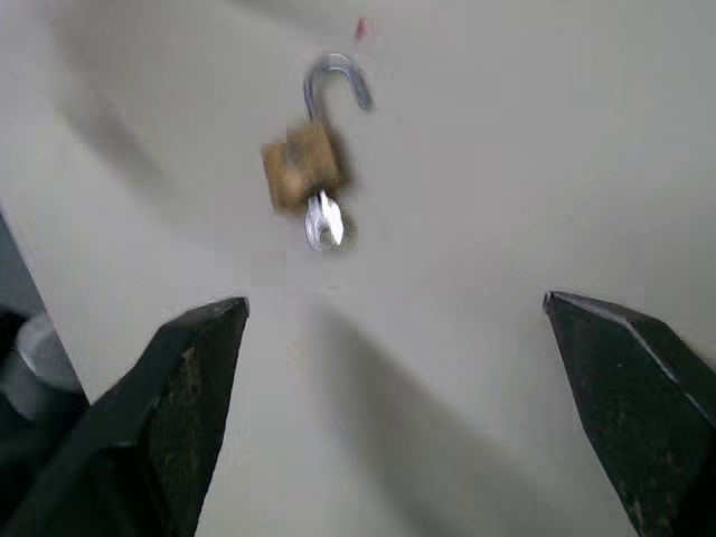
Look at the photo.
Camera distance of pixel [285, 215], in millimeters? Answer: 150 mm
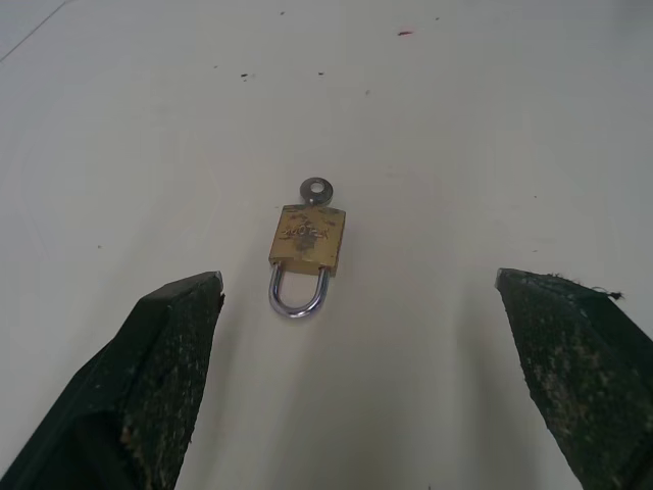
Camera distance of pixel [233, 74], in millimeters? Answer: 204 mm
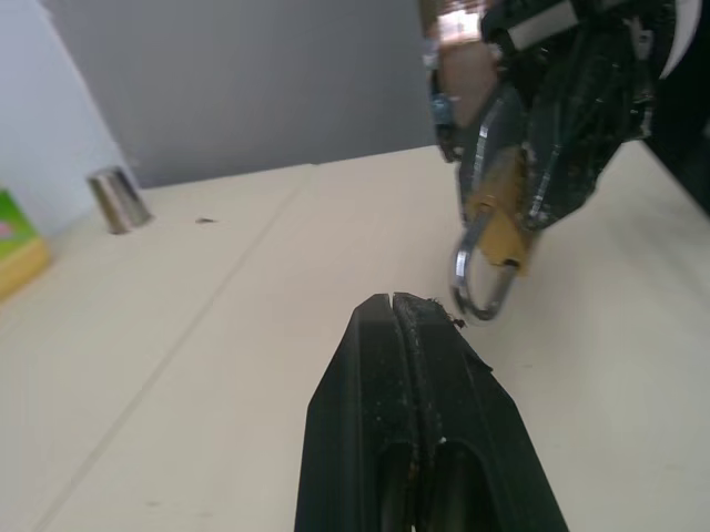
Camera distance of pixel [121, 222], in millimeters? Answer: 587 mm
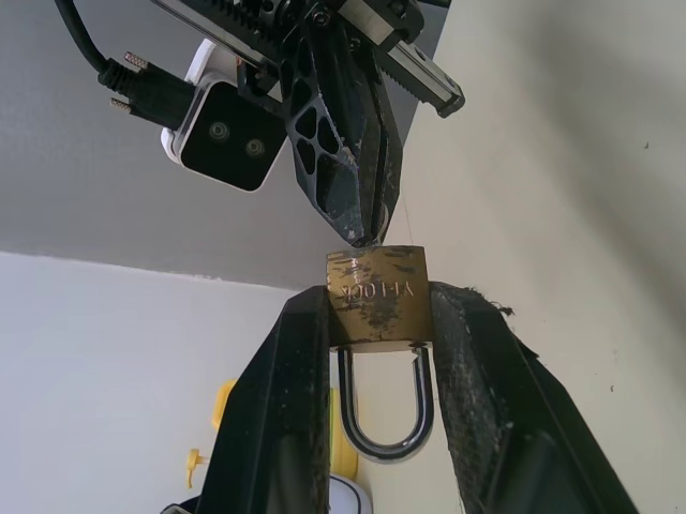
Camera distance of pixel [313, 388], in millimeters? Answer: 65 mm
